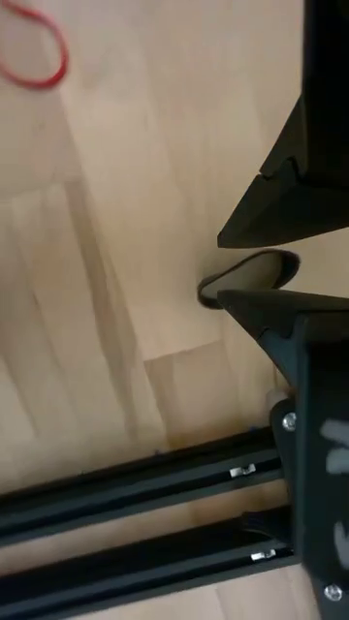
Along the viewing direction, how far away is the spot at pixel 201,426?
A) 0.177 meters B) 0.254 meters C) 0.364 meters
A
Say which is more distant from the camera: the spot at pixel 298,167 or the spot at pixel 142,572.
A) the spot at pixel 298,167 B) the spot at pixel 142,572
B
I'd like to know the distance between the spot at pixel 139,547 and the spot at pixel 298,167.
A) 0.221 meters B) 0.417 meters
A
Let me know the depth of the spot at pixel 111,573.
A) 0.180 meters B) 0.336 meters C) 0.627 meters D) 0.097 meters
A
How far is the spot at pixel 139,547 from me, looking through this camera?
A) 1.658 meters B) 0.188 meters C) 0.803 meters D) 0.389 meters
B
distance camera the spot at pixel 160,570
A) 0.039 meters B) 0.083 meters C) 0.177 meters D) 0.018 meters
C
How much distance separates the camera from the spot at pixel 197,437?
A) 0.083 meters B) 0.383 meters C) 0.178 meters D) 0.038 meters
C
